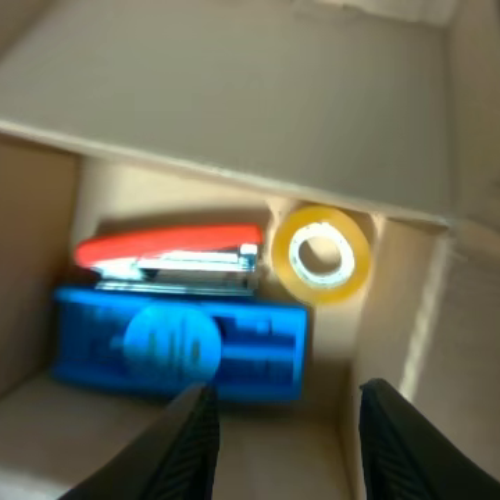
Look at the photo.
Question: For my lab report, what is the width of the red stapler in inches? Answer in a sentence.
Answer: My estimate is 1.4 inches.

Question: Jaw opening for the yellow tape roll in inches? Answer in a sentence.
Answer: I'd put it at 2.2 inches.

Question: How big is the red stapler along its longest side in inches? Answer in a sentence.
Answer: It measures roughly 4.0 inches.

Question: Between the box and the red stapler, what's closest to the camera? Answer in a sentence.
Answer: The closer one is the box.

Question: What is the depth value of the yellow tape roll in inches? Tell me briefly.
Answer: Roughly 10.0 inches.

